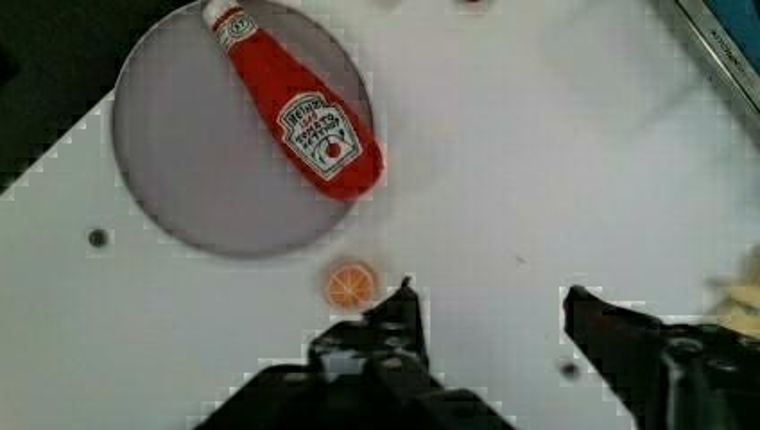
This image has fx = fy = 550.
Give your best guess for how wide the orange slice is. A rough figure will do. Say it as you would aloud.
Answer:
two inches
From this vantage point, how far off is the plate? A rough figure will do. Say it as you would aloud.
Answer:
twenty inches
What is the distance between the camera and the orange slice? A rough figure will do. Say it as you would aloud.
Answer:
twenty-one inches
